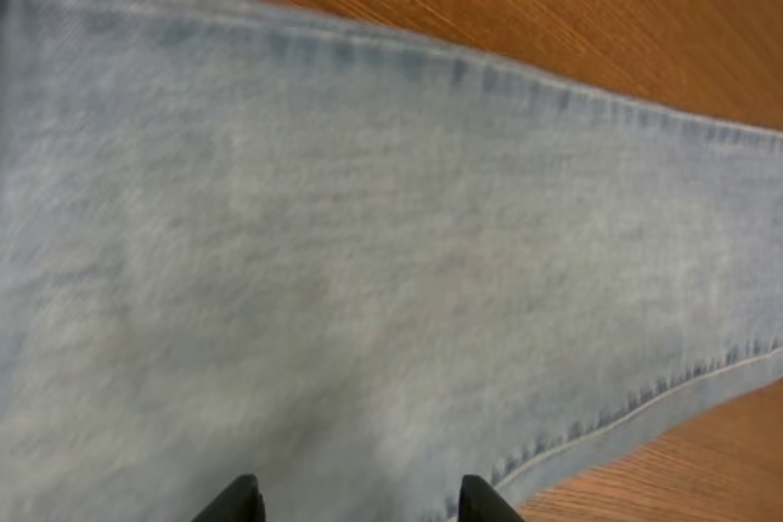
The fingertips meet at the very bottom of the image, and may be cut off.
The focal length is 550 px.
| EE-frame vertical error the jeans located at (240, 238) | up 1.4cm |
| TCP to the jeans along tool axis | 9.9cm |
| the jeans side relative to gripper (left/right) | left |
